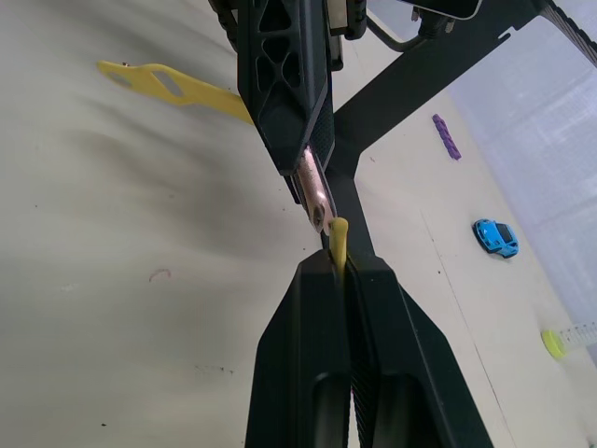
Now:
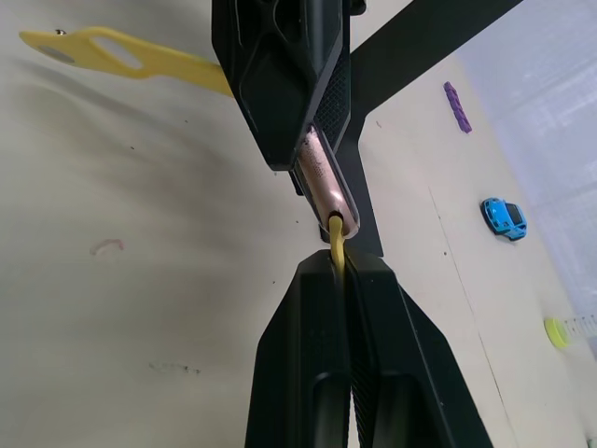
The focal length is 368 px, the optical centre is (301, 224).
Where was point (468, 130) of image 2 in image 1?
[458, 157]
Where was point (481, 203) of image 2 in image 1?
[473, 225]
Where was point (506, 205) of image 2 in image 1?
[497, 225]
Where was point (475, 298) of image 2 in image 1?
[469, 312]
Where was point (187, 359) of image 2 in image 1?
[222, 362]
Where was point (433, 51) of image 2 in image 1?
[412, 99]
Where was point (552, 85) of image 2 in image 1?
[536, 110]
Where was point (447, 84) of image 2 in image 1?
[435, 116]
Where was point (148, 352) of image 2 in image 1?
[193, 355]
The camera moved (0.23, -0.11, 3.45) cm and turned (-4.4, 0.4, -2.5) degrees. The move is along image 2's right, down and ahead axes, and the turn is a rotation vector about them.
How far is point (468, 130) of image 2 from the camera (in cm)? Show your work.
In image 1: (458, 157)
Lens distortion: small
With the camera's turn undone = (458, 157) rotated by (4.4, -0.4, 2.5) degrees = (461, 135)
Parallax in x = 461 − 468 = -7 px, too small to triangulate
Depth ≈ 55.2 cm
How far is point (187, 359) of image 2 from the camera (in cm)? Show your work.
In image 1: (222, 362)
Lens distortion: small
With the camera's turn undone = (222, 362) rotated by (4.4, -0.4, 2.5) degrees = (216, 327)
Parallax in y = 327 − 359 = -32 px
Pixels from centre = 327 − 224 = 103 px
Depth = (focal length × move down − pixels from centre × move ahead) / parallax = (368 × (-0.11) − 103 × 3.45) / (-32) = (-40.48 − 355.35) / (-32) = -395.83 / (-32) = 12.4 cm
